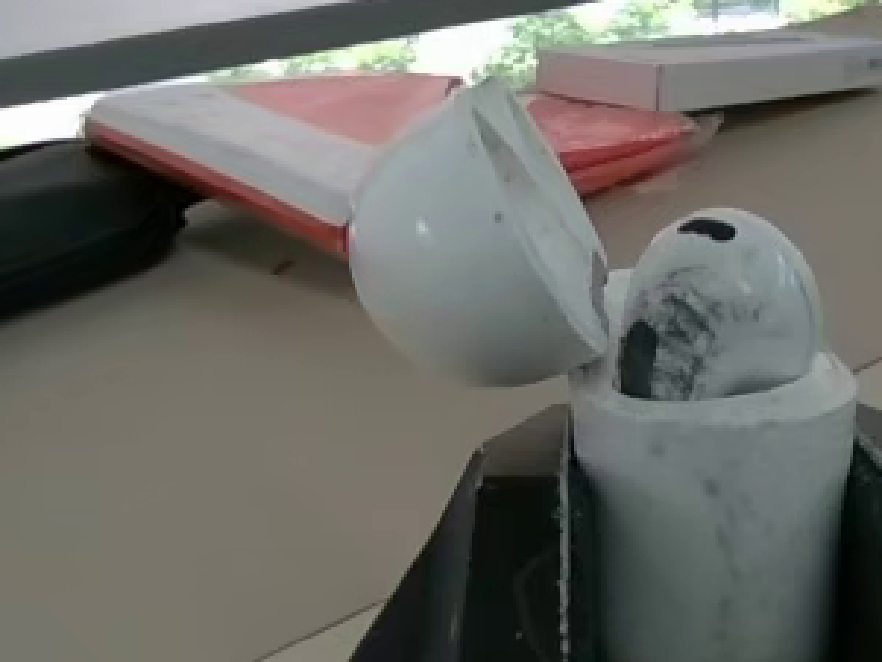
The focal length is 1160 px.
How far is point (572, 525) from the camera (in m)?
0.075
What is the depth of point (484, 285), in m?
0.077
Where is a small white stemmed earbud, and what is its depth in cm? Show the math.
Location: (719, 323)
Opposite edges: (625, 304), (819, 304)
Span in the image = 819 - 625 = 194 px
True span ~ 1.4 cm
Depth = focal length * true span / span in the image = 1160 * 1.4 / 194 = 8.4 cm
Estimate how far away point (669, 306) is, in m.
0.079
